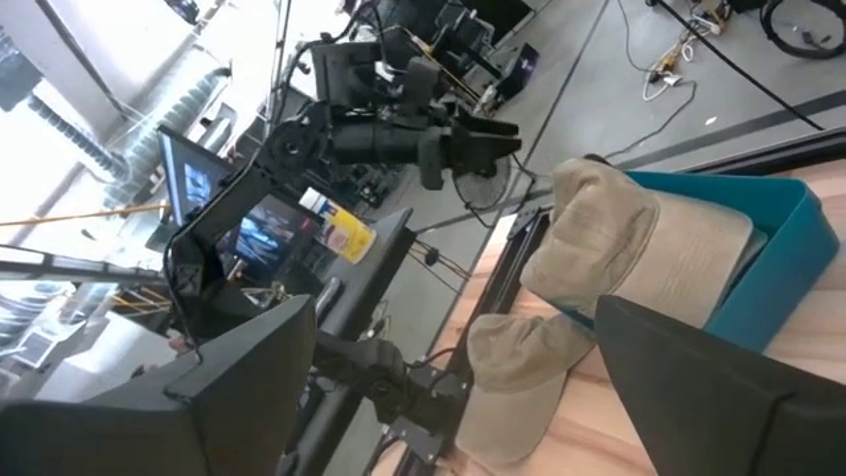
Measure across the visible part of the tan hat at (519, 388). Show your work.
Real span: about 12.1 cm
Edges: (469, 360), (556, 408)
Apparent span = sqrt((556 - 469)^2 + (408 - 360)^2) = 99 px
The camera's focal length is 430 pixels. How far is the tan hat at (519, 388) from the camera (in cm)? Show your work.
Depth = focal length * real span / apparent span = 430 * 12.1 / 99 = 52.6 cm
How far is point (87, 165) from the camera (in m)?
3.774
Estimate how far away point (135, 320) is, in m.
4.322
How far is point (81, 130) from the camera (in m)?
3.511
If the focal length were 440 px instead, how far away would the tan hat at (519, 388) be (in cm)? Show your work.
Depth = focal length * real span / apparent span = 440 * 12.1 / 99 = 53.8 cm
